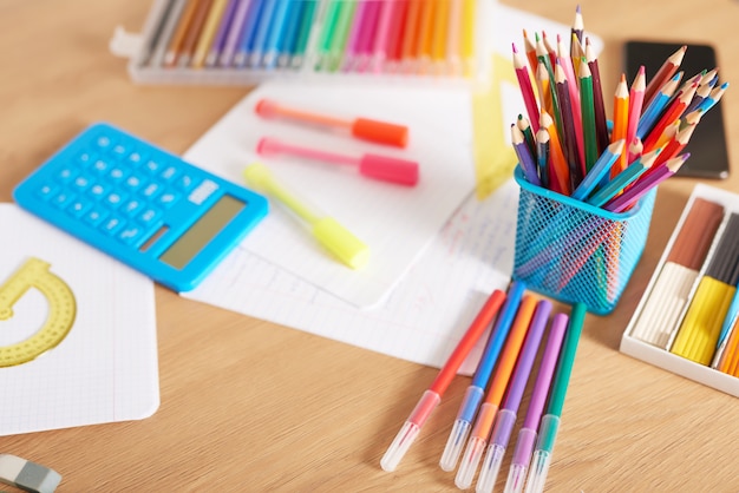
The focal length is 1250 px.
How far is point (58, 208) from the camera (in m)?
0.81
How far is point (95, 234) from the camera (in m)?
0.79
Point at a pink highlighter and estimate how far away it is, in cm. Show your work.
Location: (361, 162)
Opposite edges: (257, 144), (417, 175)
Apparent size = √((417 - 257)² + (175 - 144)²) = 163 px
True size ≈ 10.8 cm
Distance from the camera = focal length × true size / apparent size = 1250 × 10.8 / 163 = 82.8 cm
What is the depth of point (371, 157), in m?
0.83
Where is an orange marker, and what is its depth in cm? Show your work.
Location: (339, 123)
Opposite edges: (256, 106), (407, 138)
Apparent size = √((407 - 256)² + (138 - 106)²) = 154 px
True size ≈ 10.6 cm
Distance from the camera = focal length × true size / apparent size = 1250 × 10.6 / 154 = 86.0 cm
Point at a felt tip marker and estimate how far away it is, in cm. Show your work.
Location: (439, 383)
Opposite edges: (383, 468), (501, 291)
Apparent size = √((501 - 383)² + (468 - 291)²) = 213 px
True size ≈ 12.1 cm
Distance from the camera = focal length × true size / apparent size = 1250 × 12.1 / 213 = 71.0 cm
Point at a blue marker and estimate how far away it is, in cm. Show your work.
Location: (482, 378)
Opposite edges: (444, 470), (520, 283)
Apparent size = √((520 - 444)² + (470 - 283)²) = 202 px
True size ≈ 11.4 cm
Distance from the camera = focal length × true size / apparent size = 1250 × 11.4 / 202 = 70.5 cm
